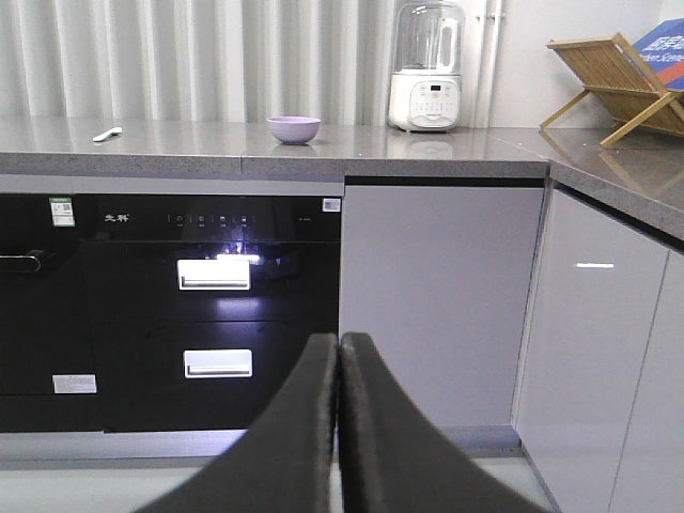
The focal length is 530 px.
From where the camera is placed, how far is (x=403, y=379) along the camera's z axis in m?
1.382

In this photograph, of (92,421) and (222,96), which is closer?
(92,421)

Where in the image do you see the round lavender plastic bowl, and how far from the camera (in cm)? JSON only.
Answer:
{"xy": [294, 129], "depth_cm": 128.4}

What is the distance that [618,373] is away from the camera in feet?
3.101

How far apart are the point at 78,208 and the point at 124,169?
145mm

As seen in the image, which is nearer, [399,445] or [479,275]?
[399,445]

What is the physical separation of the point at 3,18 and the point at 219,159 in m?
1.079

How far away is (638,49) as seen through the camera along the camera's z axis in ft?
5.433

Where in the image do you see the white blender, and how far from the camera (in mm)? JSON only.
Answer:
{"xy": [424, 65], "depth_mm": 1627}

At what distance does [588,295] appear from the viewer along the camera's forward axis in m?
1.049

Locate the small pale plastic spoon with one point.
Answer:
(106, 134)

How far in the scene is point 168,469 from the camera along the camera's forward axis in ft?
4.620

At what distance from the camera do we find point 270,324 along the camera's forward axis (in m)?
1.306

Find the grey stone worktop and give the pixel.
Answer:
[193, 150]

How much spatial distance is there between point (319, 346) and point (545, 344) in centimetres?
124.0

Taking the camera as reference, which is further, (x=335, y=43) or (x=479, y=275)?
(x=335, y=43)

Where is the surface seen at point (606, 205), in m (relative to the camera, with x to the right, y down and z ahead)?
(0.505, -0.066, 1.024)

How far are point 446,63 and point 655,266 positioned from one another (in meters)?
0.950

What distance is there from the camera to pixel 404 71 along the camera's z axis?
159.3 cm

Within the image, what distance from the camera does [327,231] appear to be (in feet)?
4.051

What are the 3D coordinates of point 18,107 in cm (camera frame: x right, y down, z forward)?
(-106.3, -43.7, 175.8)
